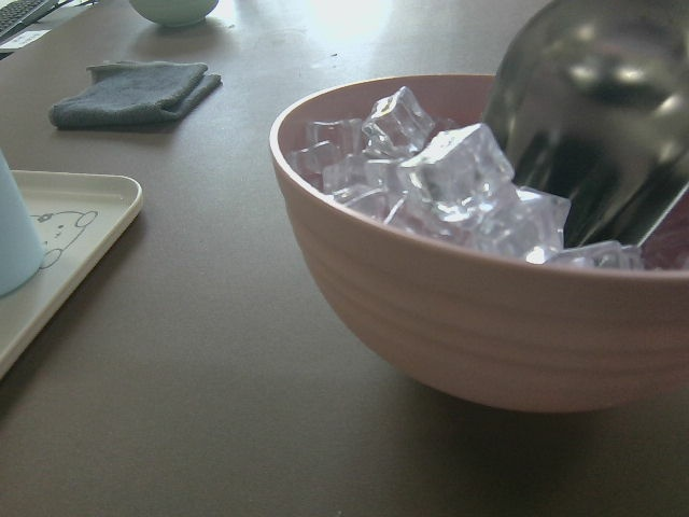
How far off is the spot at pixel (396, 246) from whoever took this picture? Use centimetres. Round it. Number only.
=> 12
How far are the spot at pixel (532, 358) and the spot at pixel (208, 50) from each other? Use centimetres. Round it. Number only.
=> 58
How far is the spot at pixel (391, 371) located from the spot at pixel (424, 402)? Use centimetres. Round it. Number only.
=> 2
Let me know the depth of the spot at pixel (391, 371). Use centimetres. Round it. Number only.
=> 24
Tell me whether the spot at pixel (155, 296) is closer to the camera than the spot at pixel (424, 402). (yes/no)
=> no
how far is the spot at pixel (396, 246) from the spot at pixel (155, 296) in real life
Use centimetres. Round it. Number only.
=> 21
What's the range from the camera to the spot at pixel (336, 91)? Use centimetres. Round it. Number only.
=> 23
